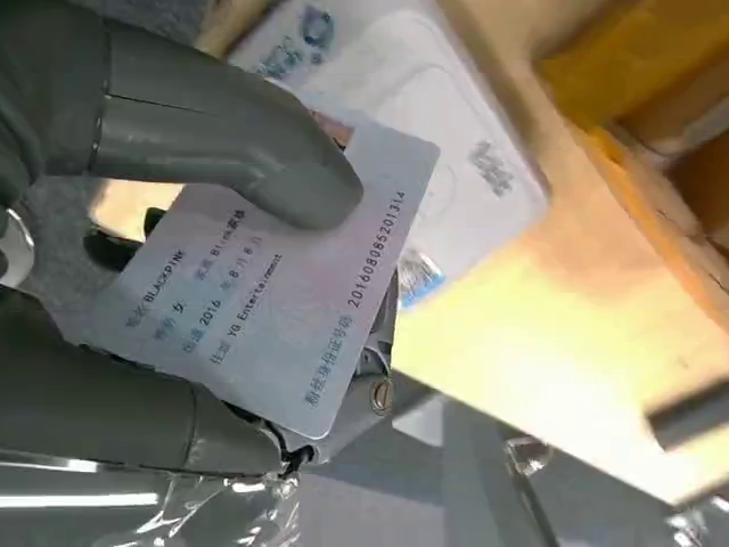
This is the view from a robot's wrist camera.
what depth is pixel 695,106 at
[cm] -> In camera coordinates, pixel 695,106 has a depth of 13.5 cm.
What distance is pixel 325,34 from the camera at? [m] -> Along the camera's viewing axis, pixel 325,34 is 0.145 m out.
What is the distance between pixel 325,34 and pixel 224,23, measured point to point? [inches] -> Measured point to point, pixel 325,34 and pixel 224,23 are 1.5 in apart.
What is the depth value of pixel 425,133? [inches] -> The z-distance from the camera to pixel 425,133 is 6.6 in.
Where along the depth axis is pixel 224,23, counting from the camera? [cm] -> In this image, the depth of pixel 224,23 is roughly 15.8 cm.
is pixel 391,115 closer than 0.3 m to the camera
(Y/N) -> Y
